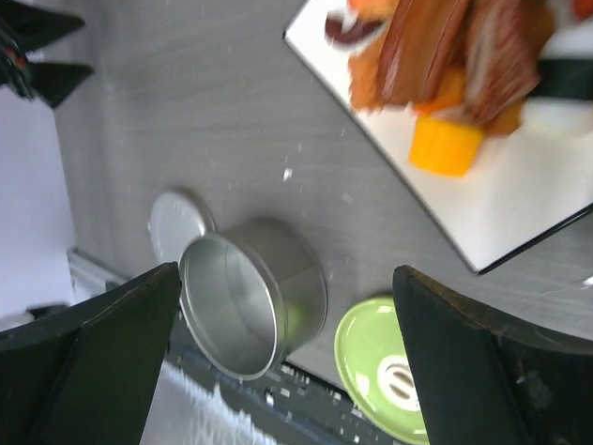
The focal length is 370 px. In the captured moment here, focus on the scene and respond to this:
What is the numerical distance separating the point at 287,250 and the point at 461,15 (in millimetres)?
203

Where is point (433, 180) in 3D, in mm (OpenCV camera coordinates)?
(84, -26, 227)

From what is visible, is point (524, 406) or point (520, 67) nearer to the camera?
point (524, 406)

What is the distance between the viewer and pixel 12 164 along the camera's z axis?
68.7 centimetres

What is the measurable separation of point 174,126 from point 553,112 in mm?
373

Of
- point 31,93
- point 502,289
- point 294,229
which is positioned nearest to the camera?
point 502,289

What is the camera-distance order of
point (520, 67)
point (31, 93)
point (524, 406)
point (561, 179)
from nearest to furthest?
point (524, 406) < point (520, 67) < point (561, 179) < point (31, 93)

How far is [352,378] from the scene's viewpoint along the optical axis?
0.305m

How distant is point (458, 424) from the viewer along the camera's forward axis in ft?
0.301

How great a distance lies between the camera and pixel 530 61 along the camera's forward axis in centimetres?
16.0

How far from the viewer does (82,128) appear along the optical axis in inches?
23.72

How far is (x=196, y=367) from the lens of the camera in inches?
19.75

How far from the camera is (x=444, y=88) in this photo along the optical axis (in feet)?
0.658

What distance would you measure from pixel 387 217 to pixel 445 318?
0.176 meters

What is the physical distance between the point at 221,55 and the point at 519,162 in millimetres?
276

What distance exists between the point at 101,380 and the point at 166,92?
1.310ft

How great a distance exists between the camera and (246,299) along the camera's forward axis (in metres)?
0.401

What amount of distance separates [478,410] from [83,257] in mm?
792

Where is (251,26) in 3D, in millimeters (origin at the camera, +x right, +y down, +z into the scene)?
(-39, -170, 320)

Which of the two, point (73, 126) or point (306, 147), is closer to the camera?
point (306, 147)

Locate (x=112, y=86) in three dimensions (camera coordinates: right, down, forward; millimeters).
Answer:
(-257, -189, 507)

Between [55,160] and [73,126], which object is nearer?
[73,126]

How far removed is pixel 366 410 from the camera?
0.976 feet
